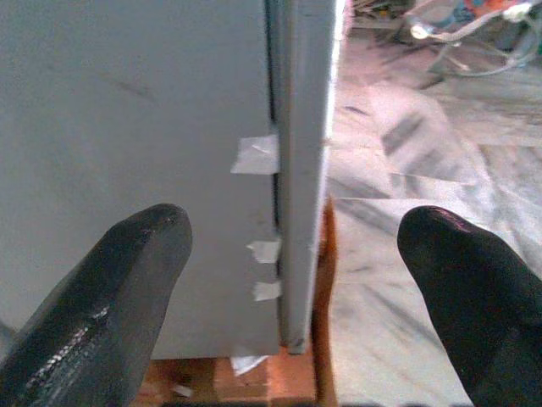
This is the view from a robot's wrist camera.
Q: Work out how far the spot at (x=310, y=379) is from the camera's viewpoint.
A: 71.2 cm.
Q: What distance separates the spot at (x=157, y=59) from the camera?
A: 19.3 cm.
Q: Going by depth from the camera, is the spot at (x=286, y=21) the nearer one relative to the spot at (x=185, y=125)?
A: Yes.
